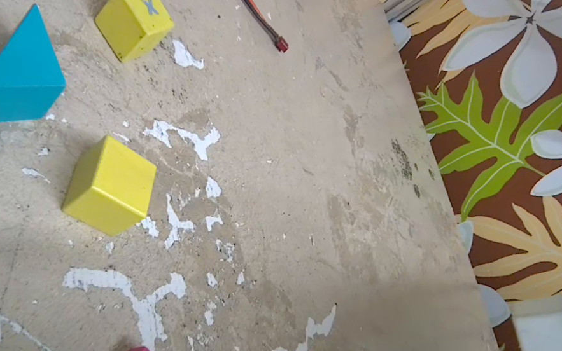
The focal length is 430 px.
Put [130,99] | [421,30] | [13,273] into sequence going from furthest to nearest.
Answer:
[421,30]
[130,99]
[13,273]

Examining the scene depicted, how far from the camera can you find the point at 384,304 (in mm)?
419

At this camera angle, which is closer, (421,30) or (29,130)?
(29,130)

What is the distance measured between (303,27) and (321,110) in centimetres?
10.6

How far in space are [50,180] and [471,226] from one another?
727mm

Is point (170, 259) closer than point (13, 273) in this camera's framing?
No

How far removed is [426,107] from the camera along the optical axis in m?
0.860

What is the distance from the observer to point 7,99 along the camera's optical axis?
0.171m

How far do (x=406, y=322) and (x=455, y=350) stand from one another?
0.396ft

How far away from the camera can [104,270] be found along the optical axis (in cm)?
20.0

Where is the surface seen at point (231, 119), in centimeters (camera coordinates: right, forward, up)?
(-4.1, 33.1, 4.0)

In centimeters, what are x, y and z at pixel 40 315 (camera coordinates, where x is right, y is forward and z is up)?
(-10.4, 16.8, -5.6)

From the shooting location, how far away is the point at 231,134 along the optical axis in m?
0.324

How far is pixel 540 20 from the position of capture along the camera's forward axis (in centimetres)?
77.0

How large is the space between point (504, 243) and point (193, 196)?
63.4 centimetres

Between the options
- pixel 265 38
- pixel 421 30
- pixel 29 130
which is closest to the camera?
pixel 29 130

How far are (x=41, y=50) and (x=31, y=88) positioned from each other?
0.062 ft

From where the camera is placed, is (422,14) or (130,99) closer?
(130,99)

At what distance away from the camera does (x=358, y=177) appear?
48.1cm

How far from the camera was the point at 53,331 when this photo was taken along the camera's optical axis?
0.170m

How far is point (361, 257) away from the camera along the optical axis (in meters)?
0.417

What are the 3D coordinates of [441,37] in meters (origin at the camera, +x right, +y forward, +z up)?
(0.287, 0.866, 0.236)

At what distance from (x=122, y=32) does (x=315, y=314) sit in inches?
8.94
